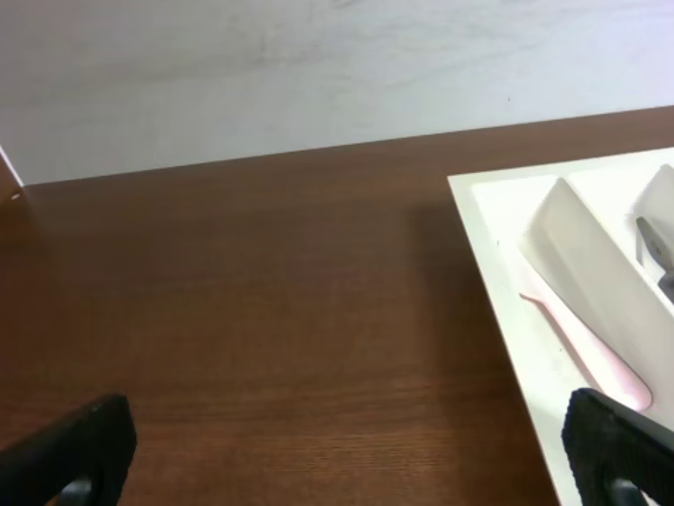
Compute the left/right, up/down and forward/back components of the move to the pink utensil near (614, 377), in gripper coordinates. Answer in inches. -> Move 6.2 inches to the right, 4.5 inches down and 5.5 inches forward.
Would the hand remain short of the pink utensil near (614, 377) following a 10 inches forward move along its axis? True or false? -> False
